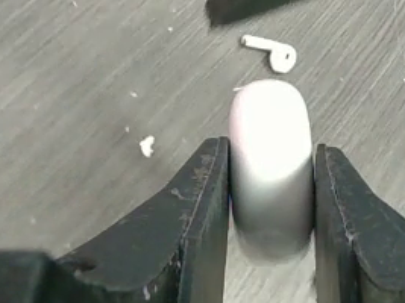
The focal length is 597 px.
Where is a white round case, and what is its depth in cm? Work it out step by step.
Location: (268, 117)
Endpoints: (271, 79), (271, 260)
Span in the image = 260 - 79 = 181 px
True span ≈ 4.4 cm
Depth = focal length · true span / span in the image = 597 · 4.4 / 181 = 14.5 cm
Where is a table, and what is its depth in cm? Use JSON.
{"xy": [20, 55], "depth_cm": 28.0}
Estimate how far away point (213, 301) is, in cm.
11.1
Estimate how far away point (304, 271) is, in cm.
31.1
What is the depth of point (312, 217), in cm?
14.2
